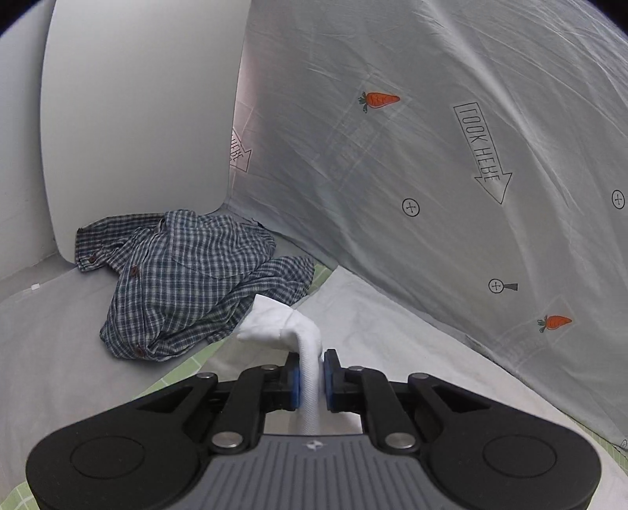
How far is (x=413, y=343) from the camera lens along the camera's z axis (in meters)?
0.426

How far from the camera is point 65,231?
328 millimetres

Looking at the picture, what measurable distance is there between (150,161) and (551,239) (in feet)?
2.141

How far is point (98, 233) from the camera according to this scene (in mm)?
376

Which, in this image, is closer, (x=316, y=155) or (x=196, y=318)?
(x=196, y=318)

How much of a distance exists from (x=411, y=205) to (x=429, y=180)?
0.164 ft

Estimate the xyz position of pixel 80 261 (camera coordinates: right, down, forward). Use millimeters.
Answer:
(-369, -37, 358)

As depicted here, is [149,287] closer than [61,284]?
Yes

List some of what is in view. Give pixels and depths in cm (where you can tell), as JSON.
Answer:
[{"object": "crumpled blue checked shirt", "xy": [184, 274], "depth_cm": 30.7}, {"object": "grey sheet", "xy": [431, 177], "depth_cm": 38.8}, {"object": "grey cloth", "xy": [51, 325]}]

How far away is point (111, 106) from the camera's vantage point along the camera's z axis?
0.304 meters

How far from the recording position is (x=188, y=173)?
1.626 feet

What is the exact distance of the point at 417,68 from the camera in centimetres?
32.4

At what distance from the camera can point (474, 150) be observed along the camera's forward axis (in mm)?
332

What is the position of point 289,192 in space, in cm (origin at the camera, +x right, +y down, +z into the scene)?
(-4.6, -18.2, 56.0)

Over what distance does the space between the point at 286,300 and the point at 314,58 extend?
42.1 centimetres

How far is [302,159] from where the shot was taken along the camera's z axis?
51.3cm

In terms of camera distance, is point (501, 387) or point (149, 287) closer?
point (149, 287)

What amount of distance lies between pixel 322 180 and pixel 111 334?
41.6 cm
